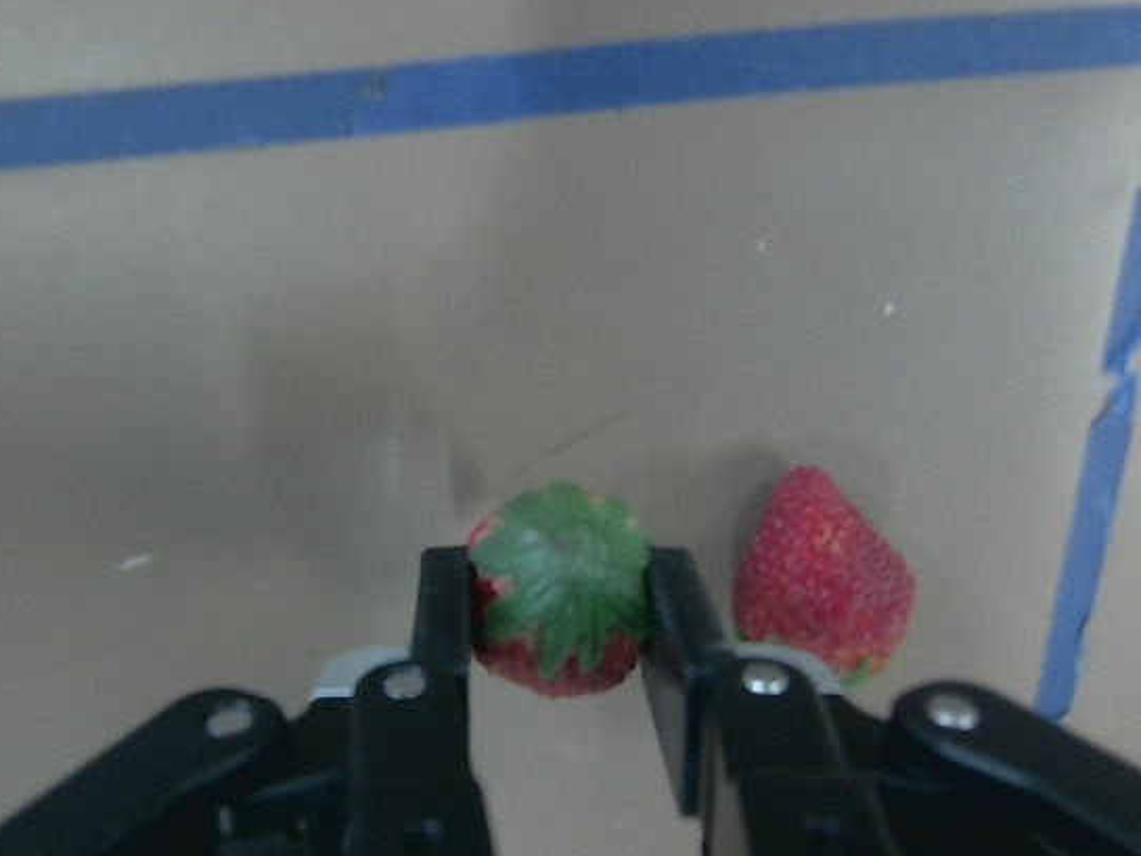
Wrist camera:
Question: Edge to edge, how wide is the strawberry located at x=562, y=555? Reply in plain English.
Answer: It measures about 2.5cm.

Question: Depth estimate for the strawberry located at x=562, y=555, please. Reply in plain English.
Answer: 14.7cm or so.

